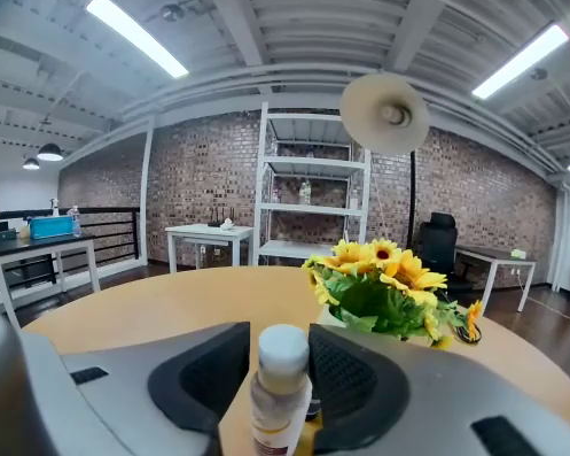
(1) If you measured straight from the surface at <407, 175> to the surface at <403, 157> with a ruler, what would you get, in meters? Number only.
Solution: 0.24
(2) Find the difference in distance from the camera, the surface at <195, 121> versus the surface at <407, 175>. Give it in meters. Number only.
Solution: 0.35
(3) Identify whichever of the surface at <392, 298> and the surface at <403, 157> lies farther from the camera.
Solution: surface at <403, 157>
